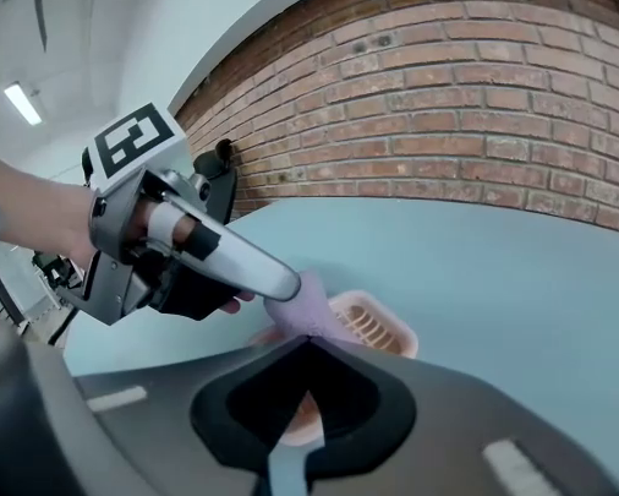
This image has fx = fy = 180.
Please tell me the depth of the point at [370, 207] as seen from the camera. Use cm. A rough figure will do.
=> 47
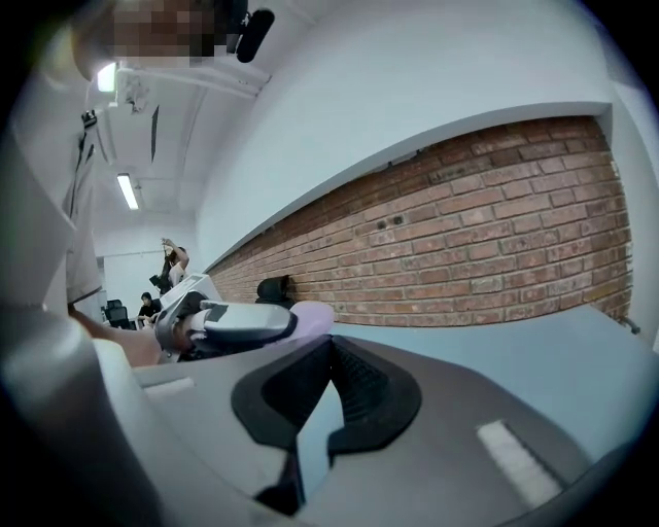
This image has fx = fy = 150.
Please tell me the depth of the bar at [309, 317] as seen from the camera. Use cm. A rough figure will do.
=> 12
